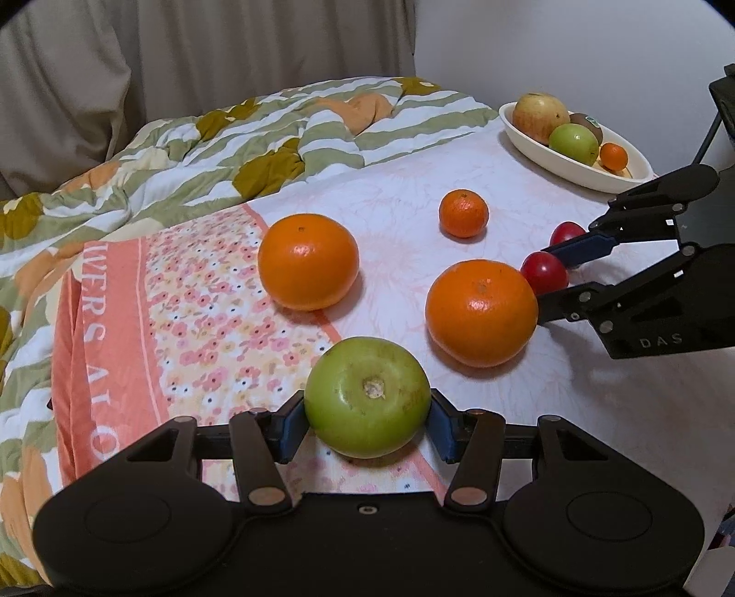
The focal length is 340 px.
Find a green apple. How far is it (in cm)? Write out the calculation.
Position in the image: (368, 392)
Opposite edges: (328, 445), (405, 349)
Span in the image = sqrt((405 - 328)^2 + (445 - 349)^2) = 123 px
True span: about 4.8 cm
Depth = focal length * true span / span in the image = 340 * 4.8 / 123 = 13.3 cm
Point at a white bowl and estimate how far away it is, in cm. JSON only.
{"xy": [583, 175], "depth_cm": 26.1}
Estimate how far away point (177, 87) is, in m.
0.88
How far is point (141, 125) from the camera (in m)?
0.88
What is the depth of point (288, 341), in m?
0.19
